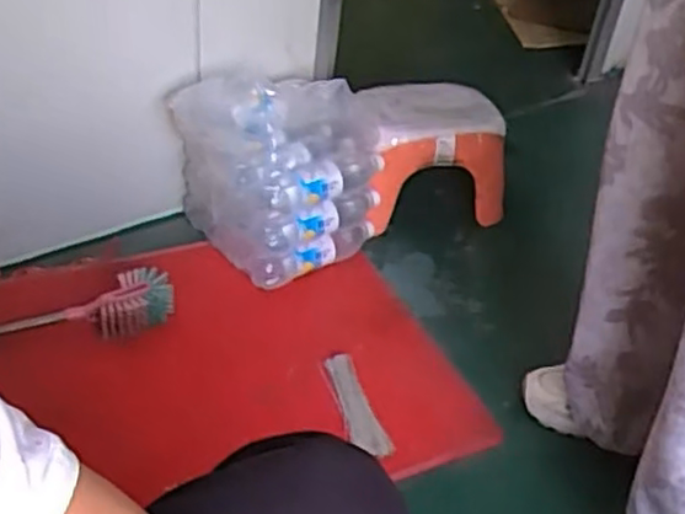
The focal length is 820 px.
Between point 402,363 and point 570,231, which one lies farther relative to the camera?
point 570,231

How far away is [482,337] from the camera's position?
1240 millimetres

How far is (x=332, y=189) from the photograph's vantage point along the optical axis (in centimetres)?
124.6

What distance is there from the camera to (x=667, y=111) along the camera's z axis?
0.758 meters

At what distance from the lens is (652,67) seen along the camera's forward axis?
74.7 cm

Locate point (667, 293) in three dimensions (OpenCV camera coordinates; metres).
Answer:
(0.344, 0.038, 0.871)

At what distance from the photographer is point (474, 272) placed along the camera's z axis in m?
1.375

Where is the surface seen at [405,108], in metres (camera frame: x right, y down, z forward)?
(0.111, -0.263, 1.457)

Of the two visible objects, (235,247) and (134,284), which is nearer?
(134,284)

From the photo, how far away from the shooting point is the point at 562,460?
1.082 meters

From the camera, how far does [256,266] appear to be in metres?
1.278

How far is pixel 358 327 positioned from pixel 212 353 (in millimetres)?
213

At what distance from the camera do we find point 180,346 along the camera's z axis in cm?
117.6

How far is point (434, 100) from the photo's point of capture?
147.2cm

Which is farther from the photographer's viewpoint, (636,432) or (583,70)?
(583,70)

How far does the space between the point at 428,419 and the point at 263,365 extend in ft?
0.803

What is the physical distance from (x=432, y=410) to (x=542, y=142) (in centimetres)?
82.5

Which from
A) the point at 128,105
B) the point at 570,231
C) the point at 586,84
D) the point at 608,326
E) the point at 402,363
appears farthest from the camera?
the point at 586,84

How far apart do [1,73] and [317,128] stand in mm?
614

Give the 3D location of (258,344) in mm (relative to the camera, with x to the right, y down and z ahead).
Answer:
(-120, 127, 1181)

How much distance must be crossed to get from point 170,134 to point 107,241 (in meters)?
0.216

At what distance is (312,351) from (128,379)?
0.259 m

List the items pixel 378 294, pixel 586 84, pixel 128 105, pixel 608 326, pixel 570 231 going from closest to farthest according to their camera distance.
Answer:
1. pixel 608 326
2. pixel 378 294
3. pixel 128 105
4. pixel 570 231
5. pixel 586 84
